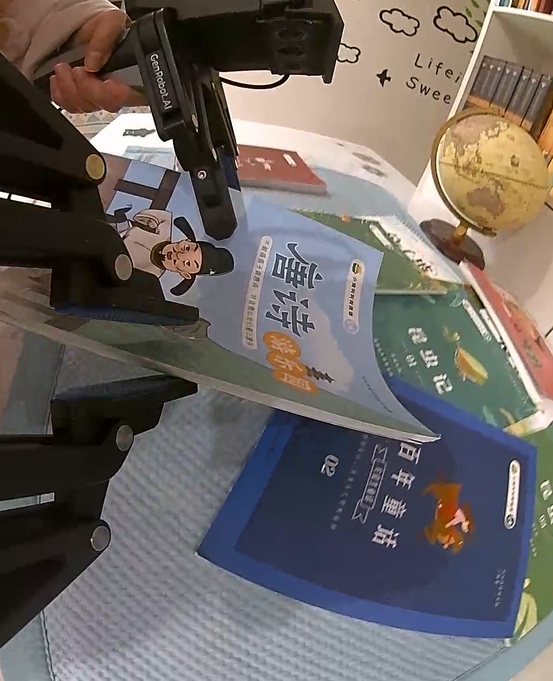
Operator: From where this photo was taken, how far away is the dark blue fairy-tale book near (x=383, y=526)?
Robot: The dark blue fairy-tale book near (x=383, y=526) lies at roughly 0.166 m from the camera.
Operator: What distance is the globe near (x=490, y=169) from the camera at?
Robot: The globe near (x=490, y=169) appears at a camera distance of 0.343 m.
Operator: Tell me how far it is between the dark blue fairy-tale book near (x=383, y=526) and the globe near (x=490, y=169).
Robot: As the crow flies, the dark blue fairy-tale book near (x=383, y=526) to the globe near (x=490, y=169) is 0.457 m.
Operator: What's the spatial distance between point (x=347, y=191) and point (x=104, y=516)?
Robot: Measured point to point, point (x=347, y=191) and point (x=104, y=516) are 0.553 m apart.
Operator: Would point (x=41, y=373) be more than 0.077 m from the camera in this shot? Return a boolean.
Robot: true
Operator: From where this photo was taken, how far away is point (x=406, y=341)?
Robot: From the viewpoint of this photo, point (x=406, y=341) is 0.272 m away.
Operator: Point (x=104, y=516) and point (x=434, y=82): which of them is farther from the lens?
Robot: For point (x=104, y=516) versus point (x=434, y=82), the deeper object is point (x=434, y=82).
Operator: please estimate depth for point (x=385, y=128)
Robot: From where the picture was taken, point (x=385, y=128) is about 1.575 m away.
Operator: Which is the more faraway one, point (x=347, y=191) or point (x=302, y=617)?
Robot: Checking point (x=347, y=191) against point (x=302, y=617), the farther from the camera turns out to be point (x=347, y=191).
